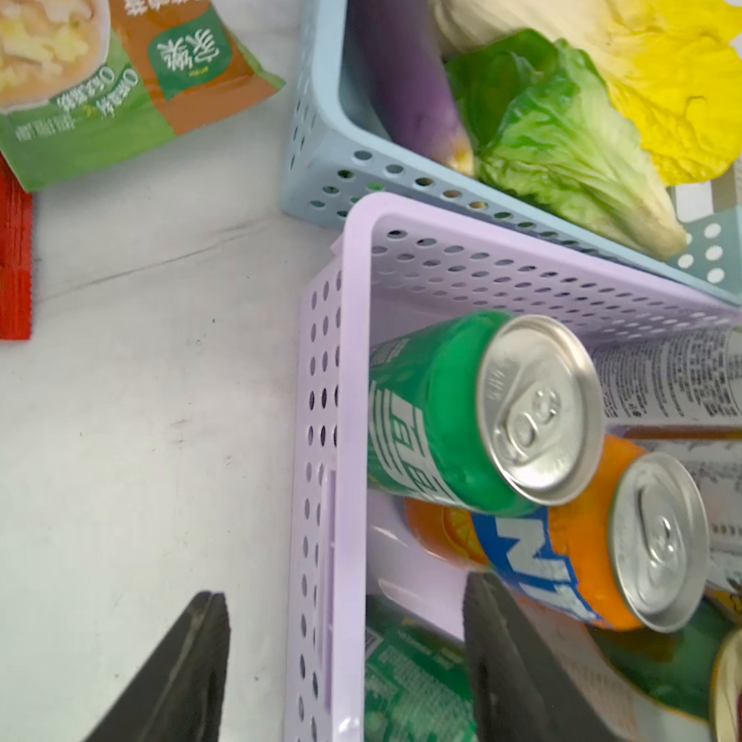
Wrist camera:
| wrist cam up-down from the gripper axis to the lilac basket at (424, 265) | Up by 3.1cm. |
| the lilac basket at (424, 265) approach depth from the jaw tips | 13.4cm. |
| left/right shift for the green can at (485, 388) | Right by 5.0cm. |
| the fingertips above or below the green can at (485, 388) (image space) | Below. |
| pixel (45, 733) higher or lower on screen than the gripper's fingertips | Lower. |
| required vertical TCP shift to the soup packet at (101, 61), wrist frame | Up by 10.8cm. |
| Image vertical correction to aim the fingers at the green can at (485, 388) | Up. |
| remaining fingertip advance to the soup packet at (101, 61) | 15.8cm. |
